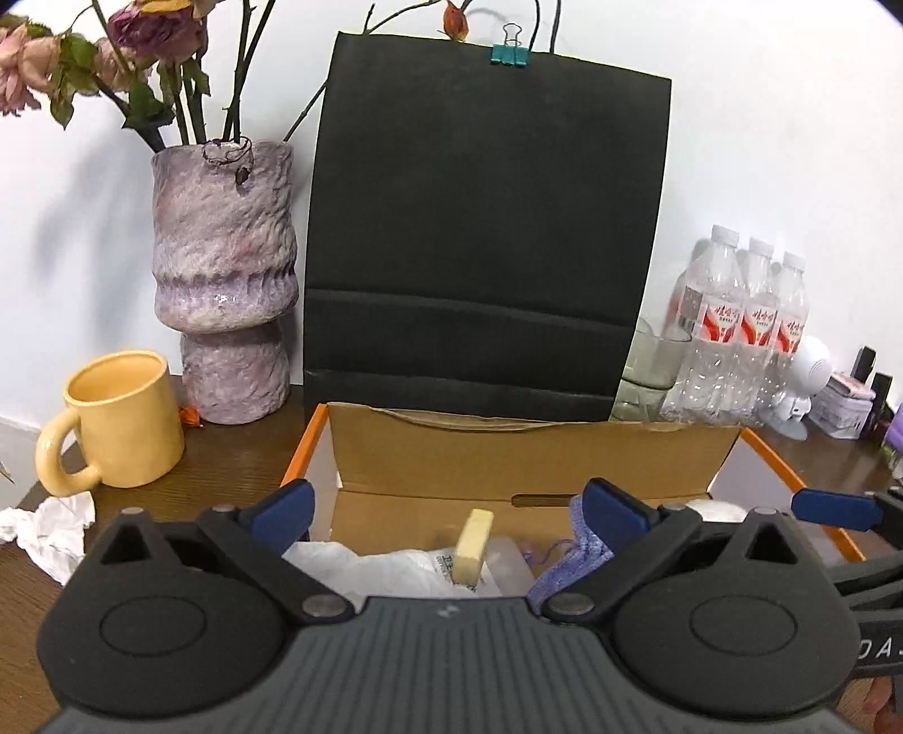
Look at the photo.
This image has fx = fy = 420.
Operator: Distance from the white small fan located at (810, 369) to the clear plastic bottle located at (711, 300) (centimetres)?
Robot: ~20.3 cm
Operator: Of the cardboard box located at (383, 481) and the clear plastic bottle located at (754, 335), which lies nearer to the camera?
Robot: the cardboard box
